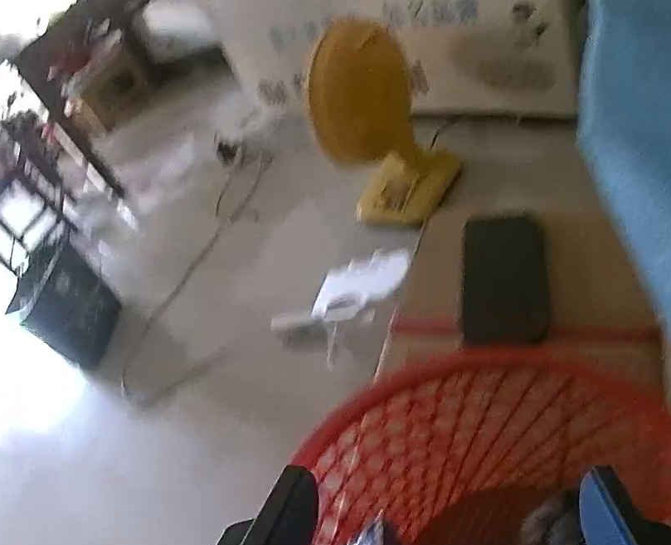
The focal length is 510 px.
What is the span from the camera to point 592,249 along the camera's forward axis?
0.408 m

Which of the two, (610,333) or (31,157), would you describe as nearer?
(610,333)

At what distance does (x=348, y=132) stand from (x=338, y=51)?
0.166 metres

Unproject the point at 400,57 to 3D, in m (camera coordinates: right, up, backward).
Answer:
(0.118, 0.464, -1.021)

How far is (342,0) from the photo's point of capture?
1130 mm

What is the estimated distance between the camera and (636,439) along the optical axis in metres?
0.211

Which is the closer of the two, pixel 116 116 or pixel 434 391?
pixel 434 391

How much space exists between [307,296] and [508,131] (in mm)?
627

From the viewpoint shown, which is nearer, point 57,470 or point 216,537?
point 216,537

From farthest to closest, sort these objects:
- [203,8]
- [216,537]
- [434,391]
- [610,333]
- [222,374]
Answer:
[203,8], [222,374], [216,537], [610,333], [434,391]

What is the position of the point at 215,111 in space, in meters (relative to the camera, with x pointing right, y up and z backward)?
(-0.532, 0.686, -2.063)

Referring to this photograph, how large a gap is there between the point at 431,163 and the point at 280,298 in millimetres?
460

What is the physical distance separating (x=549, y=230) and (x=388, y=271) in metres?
0.341

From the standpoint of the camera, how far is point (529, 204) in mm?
999

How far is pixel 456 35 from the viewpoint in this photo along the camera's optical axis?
105.1 cm

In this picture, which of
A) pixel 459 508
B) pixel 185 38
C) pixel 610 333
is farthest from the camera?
pixel 185 38

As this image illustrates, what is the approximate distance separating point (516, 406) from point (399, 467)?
8.1 centimetres

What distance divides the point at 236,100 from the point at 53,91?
772 millimetres

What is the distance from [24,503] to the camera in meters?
1.178

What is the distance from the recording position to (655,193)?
0.212 m

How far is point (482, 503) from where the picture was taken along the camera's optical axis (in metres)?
0.304

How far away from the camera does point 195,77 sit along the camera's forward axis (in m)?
2.543

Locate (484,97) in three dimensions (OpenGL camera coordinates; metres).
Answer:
(0.343, 0.436, -1.154)
